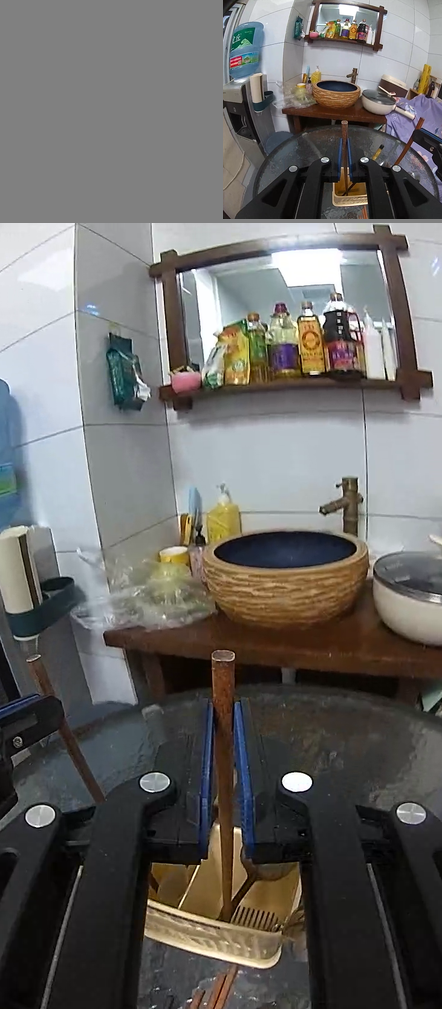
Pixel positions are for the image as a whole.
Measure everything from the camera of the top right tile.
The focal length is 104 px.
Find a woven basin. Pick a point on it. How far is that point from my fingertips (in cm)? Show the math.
Where the fingertips would meet: at (345, 140), depth ≈ 13.1 cm
Woven basin: at (336, 94), depth ≈ 66.4 cm
Ahead = object depth − fingertip depth = 66.4 − 13.1 = 53.3 cm
Right of the fingertips ≈ -5.8 cm
Down from the fingertips ≈ -15.7 cm
Total distance = √(ahead² + right² + down²) = √(53.3² + (-5.8)² + (-15.7)²) = 55.9 cm
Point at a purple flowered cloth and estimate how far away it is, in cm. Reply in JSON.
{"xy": [429, 114], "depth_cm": 71.4}
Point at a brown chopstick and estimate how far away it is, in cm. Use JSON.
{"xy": [344, 133], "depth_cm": 12.2}
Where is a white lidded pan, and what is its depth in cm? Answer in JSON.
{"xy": [379, 103], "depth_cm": 69.1}
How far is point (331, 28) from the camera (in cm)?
69.9
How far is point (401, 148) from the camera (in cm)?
48.3
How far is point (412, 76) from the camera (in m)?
1.026
